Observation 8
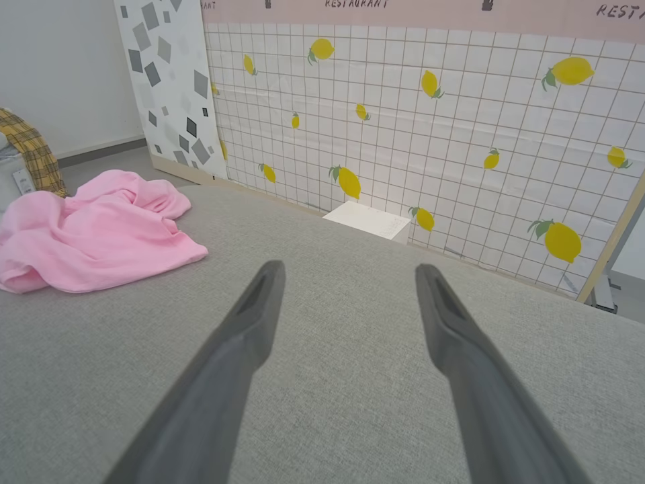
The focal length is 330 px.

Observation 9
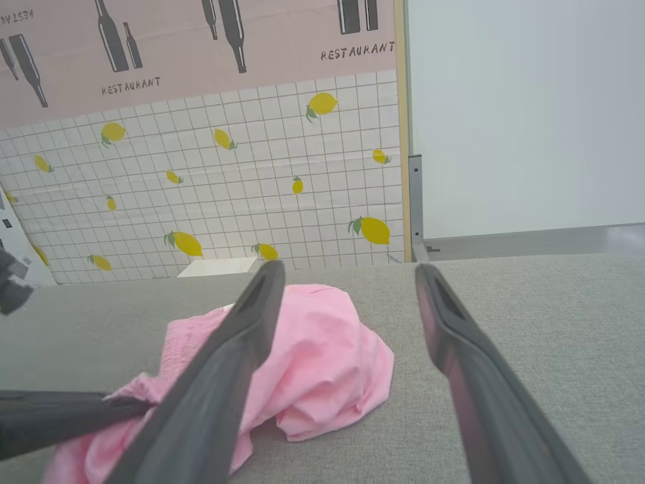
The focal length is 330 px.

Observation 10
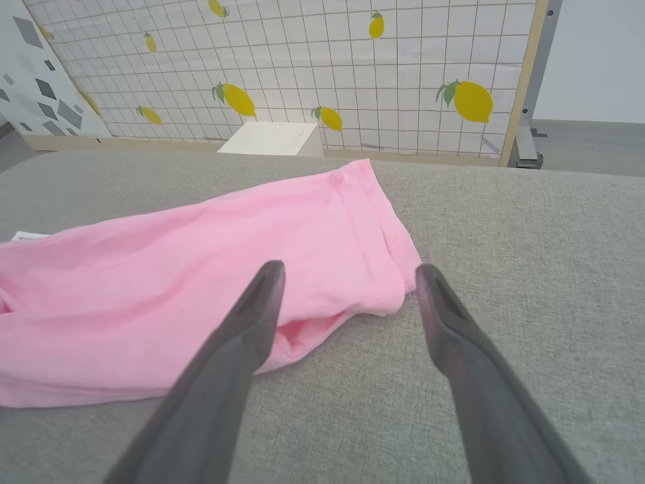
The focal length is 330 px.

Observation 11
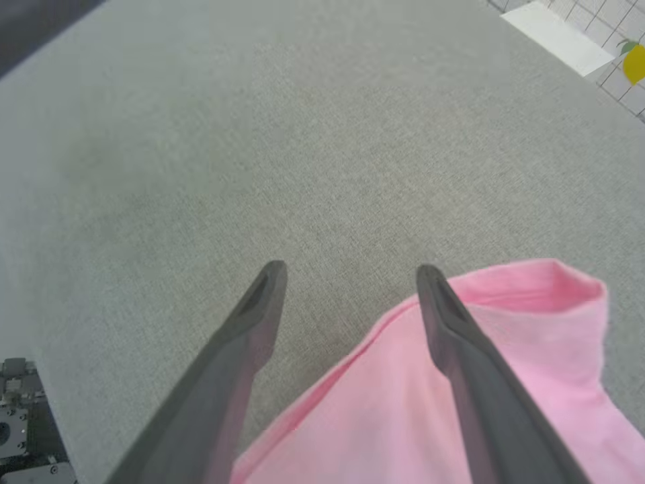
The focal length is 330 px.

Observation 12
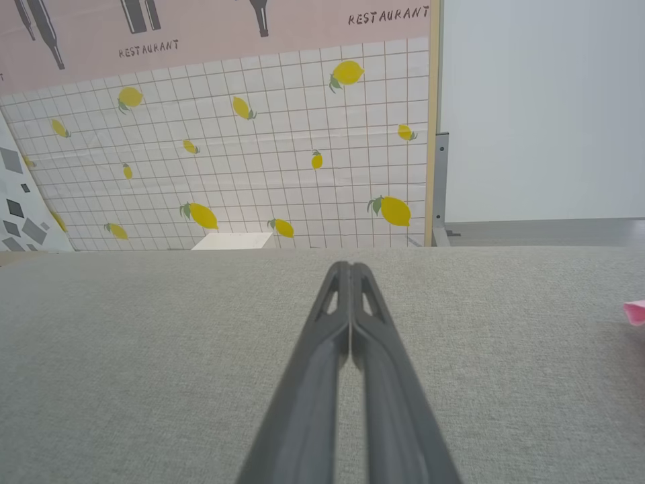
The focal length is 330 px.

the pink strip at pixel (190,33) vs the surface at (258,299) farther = pink strip at pixel (190,33)
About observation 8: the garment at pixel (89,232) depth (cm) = 38
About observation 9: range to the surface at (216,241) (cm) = 103
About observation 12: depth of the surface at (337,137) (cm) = 84
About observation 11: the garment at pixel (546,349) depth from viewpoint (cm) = 17
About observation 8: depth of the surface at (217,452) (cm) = 6
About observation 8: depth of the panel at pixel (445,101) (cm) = 76
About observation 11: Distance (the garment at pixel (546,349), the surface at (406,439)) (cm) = 9
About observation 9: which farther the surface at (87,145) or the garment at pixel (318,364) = surface at (87,145)
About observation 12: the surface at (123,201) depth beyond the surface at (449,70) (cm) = 22
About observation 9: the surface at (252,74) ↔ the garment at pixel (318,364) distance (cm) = 78
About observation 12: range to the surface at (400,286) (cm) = 34
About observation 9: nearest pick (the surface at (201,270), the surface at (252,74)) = surface at (252,74)
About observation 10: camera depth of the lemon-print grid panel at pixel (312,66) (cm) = 75
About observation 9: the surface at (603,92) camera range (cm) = 84
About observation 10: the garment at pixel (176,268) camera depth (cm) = 24
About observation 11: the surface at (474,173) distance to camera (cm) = 23
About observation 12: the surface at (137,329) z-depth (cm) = 33
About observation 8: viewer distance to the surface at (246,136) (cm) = 118
